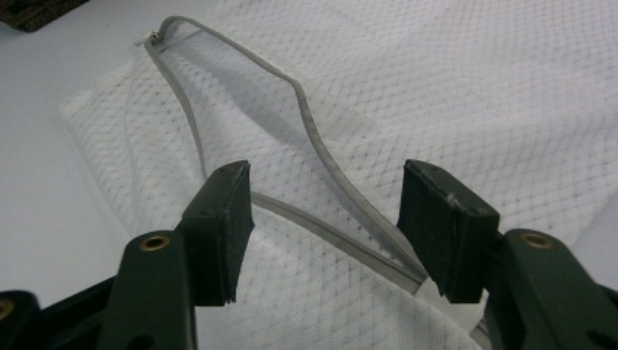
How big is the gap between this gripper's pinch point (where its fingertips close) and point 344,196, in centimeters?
4.9

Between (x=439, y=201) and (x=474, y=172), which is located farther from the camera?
(x=474, y=172)

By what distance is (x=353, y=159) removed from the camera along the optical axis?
162 mm

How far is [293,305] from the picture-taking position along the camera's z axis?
0.135 meters

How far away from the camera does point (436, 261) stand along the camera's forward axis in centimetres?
8.5

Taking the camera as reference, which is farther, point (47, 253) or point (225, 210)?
point (47, 253)

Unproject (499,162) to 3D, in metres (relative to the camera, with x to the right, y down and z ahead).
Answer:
(0.099, -0.006, 0.163)

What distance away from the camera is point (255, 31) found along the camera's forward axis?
0.233 m

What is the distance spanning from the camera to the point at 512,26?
0.714ft

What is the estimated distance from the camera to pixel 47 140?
7.82 inches

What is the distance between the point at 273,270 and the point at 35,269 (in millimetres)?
122

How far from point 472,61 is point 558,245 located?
6.79 inches

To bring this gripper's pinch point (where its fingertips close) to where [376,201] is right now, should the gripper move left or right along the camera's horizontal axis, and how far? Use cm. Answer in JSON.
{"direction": "right", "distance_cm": 2.4}

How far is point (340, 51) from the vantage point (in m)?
0.218

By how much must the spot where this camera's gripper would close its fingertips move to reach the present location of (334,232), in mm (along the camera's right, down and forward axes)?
(4, 21, 38)

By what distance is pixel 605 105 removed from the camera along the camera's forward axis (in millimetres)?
179

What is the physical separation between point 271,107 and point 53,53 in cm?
18.8

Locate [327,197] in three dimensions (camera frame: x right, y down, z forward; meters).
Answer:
(0.010, 0.012, 0.161)

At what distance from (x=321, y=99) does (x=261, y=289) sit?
98mm

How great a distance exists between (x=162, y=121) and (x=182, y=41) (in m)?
0.079

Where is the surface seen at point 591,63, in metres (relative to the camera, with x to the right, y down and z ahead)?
(0.176, -0.069, 0.196)

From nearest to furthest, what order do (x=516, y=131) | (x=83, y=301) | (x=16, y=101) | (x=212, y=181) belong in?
(x=83, y=301) → (x=212, y=181) → (x=516, y=131) → (x=16, y=101)

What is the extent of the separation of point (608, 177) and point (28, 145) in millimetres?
331

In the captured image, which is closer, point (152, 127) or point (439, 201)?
point (439, 201)

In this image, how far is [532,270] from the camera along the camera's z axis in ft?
0.197

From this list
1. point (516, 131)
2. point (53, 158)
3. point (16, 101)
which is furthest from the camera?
point (16, 101)

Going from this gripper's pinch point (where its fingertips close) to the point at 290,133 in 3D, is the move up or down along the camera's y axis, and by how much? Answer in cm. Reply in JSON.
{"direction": "up", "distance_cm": 3.0}
